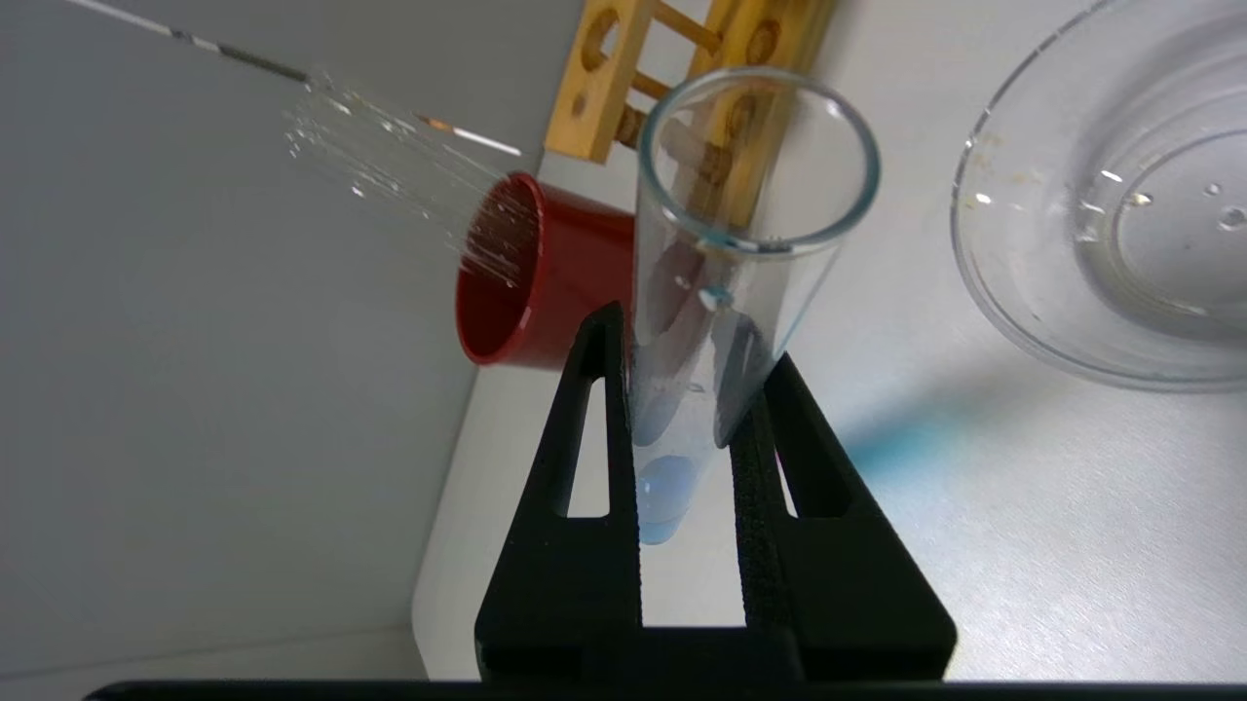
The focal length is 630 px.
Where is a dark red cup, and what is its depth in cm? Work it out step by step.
Location: (556, 232)
Endpoints: (538, 367), (550, 186)
Size in the image = √((550 − 538)² + (367 − 186)²) = 181 px
True size ≈ 7.3 cm
Distance from the camera = focal length × true size ÷ size in the image = 630 × 7.3 ÷ 181 = 25.4 cm
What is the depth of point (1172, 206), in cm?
15.5
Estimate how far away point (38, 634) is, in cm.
40.1
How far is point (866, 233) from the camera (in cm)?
22.6
